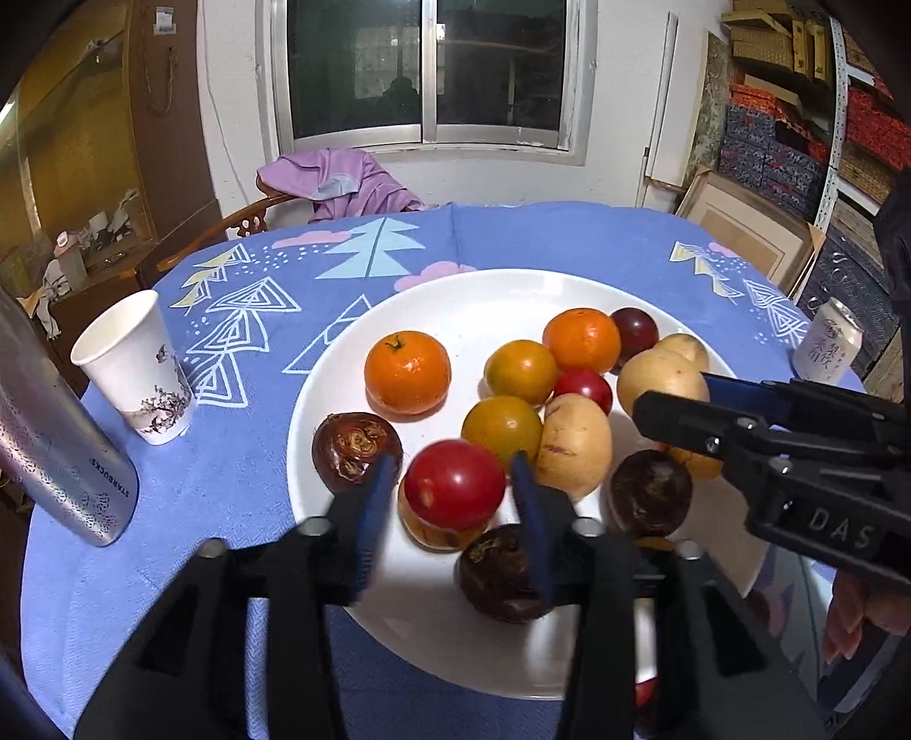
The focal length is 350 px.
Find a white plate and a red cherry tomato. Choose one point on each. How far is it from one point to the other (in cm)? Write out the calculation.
White plate: pixel (413, 607), depth ≈ 11.1 cm
Red cherry tomato: pixel (454, 481), depth ≈ 9.8 cm
Difference in the image plane ≈ 5.9 cm
Depth difference = 11.1 - 9.8 = 1.3 cm
Distance = sqrt(difference in the image plane^2 + depth difference^2) = sqrt(5.9^2 + 1.3^2) = 6.0 cm
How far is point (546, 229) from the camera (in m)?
0.393
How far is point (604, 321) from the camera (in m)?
0.187
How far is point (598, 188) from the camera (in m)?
1.181
